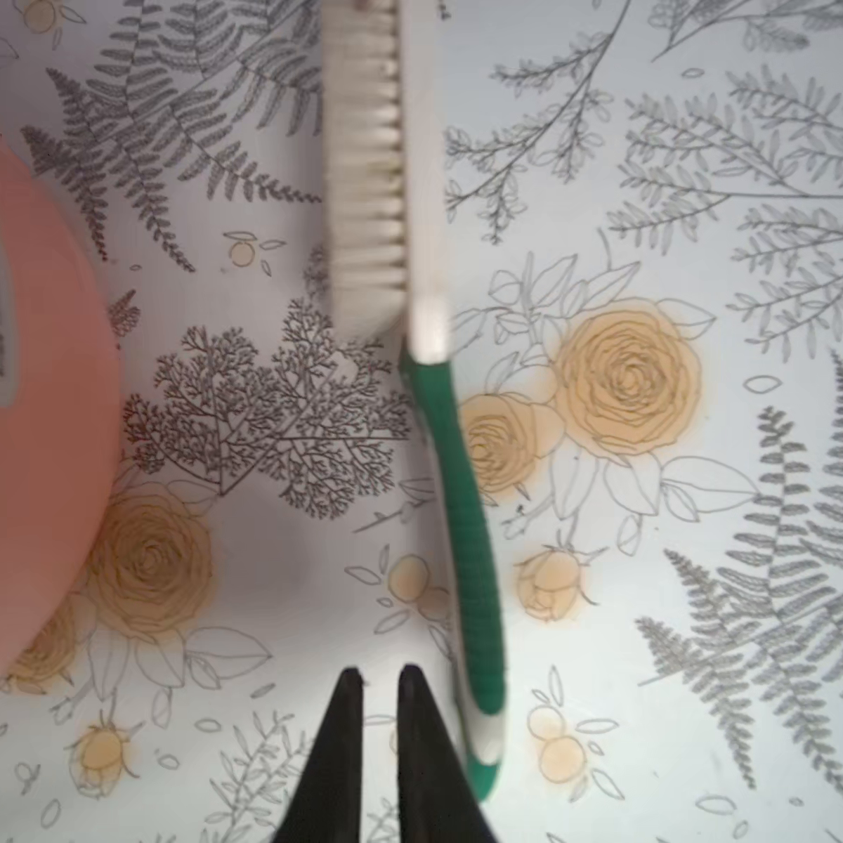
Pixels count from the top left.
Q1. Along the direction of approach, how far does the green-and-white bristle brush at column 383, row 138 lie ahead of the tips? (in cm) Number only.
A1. 9.7

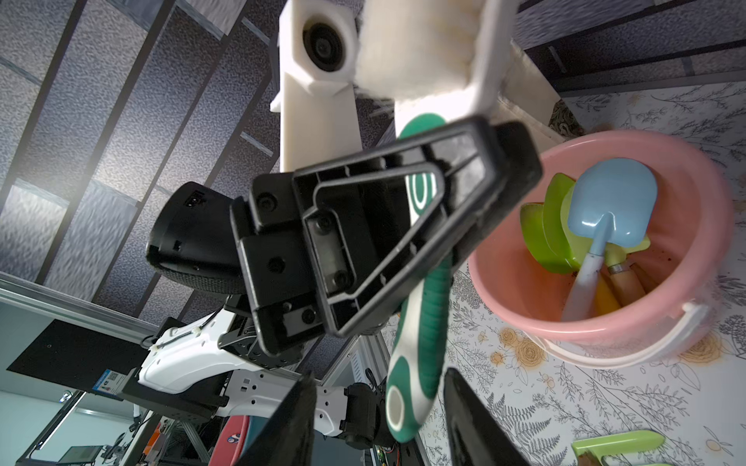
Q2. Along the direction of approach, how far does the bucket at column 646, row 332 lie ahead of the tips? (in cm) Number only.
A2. 9.0

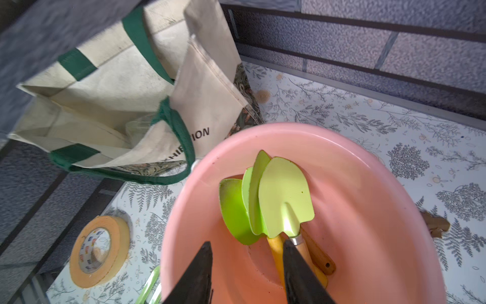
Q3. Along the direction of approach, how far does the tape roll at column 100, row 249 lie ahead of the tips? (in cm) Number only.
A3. 17.5

